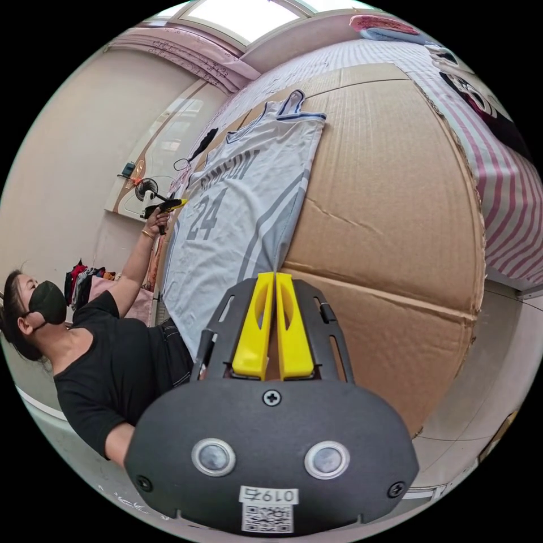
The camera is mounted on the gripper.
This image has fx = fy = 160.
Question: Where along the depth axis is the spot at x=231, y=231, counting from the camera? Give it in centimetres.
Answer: 28.0 cm

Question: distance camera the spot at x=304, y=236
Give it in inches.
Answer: 7.2 in

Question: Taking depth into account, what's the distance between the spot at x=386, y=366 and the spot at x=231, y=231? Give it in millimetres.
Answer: 297 mm

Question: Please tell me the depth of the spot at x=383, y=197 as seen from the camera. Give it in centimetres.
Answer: 12.7 cm

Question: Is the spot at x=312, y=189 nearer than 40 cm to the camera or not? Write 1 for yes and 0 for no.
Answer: 1

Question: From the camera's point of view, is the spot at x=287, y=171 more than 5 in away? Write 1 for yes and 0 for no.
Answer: 1

